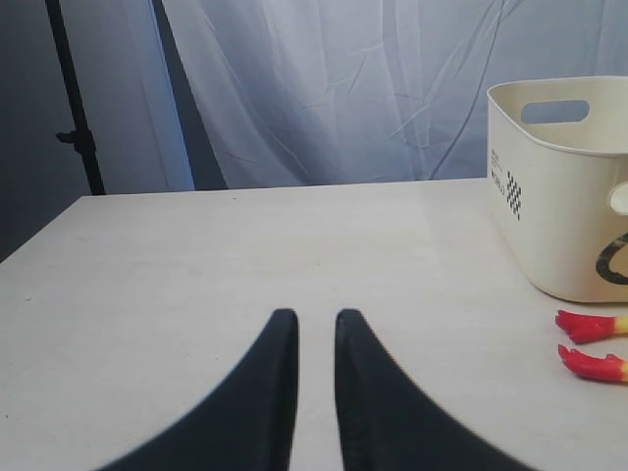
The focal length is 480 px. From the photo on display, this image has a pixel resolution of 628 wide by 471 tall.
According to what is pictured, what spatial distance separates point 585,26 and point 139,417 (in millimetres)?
719

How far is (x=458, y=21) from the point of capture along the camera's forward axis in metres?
0.700

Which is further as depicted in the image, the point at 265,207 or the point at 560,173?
the point at 265,207

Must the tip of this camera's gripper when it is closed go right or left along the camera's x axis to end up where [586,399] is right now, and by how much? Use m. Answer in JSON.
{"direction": "right", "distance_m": 0.185}

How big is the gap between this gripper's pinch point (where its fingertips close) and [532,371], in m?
0.299

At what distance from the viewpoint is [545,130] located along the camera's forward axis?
57.1 centimetres

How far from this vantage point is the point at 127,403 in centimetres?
36.5

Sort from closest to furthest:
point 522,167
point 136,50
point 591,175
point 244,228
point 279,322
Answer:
point 279,322 < point 591,175 < point 522,167 < point 244,228 < point 136,50

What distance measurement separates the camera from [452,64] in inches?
28.92

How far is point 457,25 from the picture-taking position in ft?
2.306

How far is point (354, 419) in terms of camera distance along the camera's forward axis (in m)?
0.082

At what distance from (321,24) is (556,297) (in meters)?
0.524

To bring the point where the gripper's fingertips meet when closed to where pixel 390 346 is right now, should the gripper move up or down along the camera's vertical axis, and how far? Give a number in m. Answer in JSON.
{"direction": "down", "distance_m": 0.076}

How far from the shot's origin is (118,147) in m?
0.995

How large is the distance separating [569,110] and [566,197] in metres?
0.362

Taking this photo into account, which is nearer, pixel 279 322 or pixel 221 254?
pixel 279 322

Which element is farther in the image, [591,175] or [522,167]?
[522,167]

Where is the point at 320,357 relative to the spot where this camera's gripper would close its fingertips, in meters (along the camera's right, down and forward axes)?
(0.005, 0.084, 0.270)

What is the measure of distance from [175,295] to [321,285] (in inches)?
5.77

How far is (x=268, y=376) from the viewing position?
0.084 metres

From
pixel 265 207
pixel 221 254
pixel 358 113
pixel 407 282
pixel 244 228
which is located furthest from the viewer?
pixel 358 113

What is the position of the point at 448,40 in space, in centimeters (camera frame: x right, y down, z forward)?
(20.1, -25.5, 71.7)

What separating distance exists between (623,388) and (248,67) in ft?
2.272

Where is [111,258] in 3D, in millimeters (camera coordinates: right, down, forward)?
(-233, 52, 564)

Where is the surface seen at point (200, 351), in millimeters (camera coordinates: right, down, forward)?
(-94, 116, 408)

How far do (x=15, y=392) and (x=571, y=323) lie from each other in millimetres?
443

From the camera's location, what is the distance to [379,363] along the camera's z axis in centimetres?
9.0
